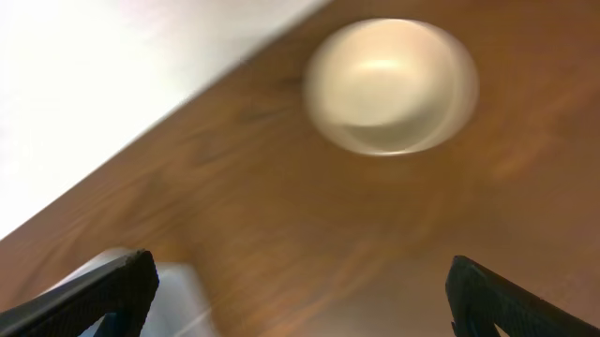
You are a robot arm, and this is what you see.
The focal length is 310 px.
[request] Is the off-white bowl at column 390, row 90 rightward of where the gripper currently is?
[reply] yes
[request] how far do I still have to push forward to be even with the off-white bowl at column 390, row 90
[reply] 13.0 in
